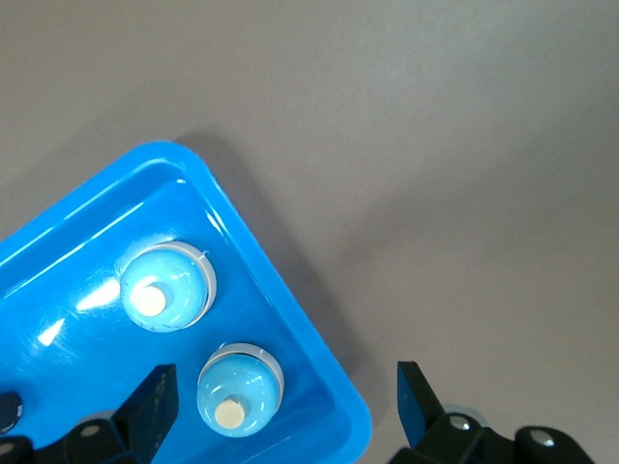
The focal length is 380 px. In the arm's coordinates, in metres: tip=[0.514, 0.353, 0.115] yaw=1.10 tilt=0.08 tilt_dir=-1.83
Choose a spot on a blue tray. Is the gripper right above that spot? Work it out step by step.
Blue tray: pixel (73, 355)
Where the gripper would land: (307, 291)
Error right in the picture ≈ -0.189 m
Error up in the picture ≈ -0.052 m
Picture right, in the arm's axes = (cos(yaw), sin(yaw)) = (cos(1.10), sin(1.10)) = (0.454, 0.891)
Picture up, in the arm's axes = (-sin(yaw), cos(yaw)) = (-0.891, 0.454)
Move = error right × picture right + error up × picture up = -0.189 × (0.454, 0.891) + (-0.052) × (-0.891, 0.454) = (-0.039, -0.192) m
Goal = tip + move = (0.514, 0.353) + (-0.039, -0.192) = (0.475, 0.161) m
Length of the move = √((-0.039)² + (-0.192)²) = 0.196 m
Lined up (within 0.02 m)? 0.196 ≥ 0.02, so no
